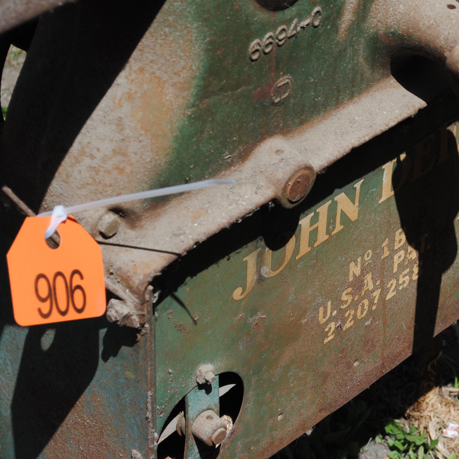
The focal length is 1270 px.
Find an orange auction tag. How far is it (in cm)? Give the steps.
Location: (56, 274)
Edge pixels: (37, 216), (70, 320)
Apparent span = sqrt((70 - 37)^2 + (320 - 216)^2) = 109 px
Physical span ≈ 7.0 cm
Distance from the camera = focal length * physical span / apparent span = 1270 * 7.0 / 109 = 81.6 cm
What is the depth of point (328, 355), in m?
1.057
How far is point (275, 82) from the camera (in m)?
0.869
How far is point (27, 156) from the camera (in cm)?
84.6
